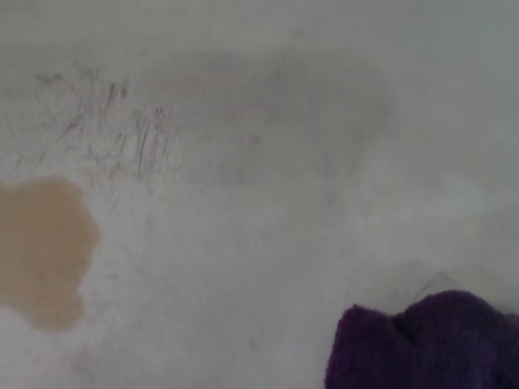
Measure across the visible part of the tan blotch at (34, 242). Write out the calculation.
True span ≈ 6.3 cm
Opposite edges: (34, 179), (34, 325)
Span in the image = 325 - 179 = 146 px
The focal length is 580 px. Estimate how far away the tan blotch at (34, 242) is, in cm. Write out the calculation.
Distance = focal length * true span / span in the image = 580 * 6.3 / 146 = 25.0 cm
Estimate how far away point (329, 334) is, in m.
0.220
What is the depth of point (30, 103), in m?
0.268
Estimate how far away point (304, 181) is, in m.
0.247
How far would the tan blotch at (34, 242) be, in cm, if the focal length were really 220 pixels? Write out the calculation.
Distance = focal length * true span / span in the image = 220 * 6.3 / 146 = 9.5 cm
